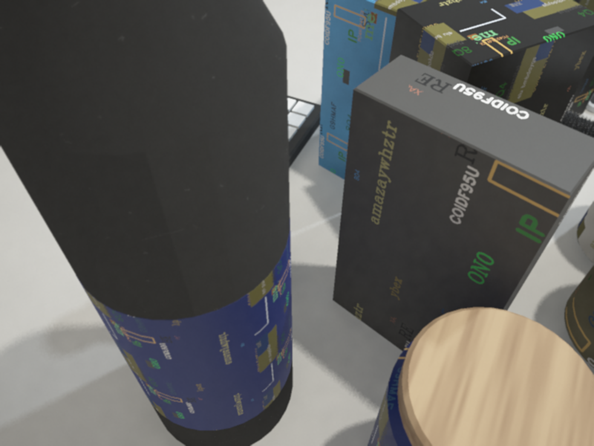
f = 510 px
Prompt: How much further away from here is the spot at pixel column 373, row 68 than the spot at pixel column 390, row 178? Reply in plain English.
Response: 102 mm, approximately.

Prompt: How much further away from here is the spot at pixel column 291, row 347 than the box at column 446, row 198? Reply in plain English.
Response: 49 mm, approximately.

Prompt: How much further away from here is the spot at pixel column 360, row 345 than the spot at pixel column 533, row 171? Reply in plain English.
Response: 149 mm, approximately.

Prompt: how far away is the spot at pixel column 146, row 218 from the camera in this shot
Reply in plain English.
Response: I'd say 137 mm.

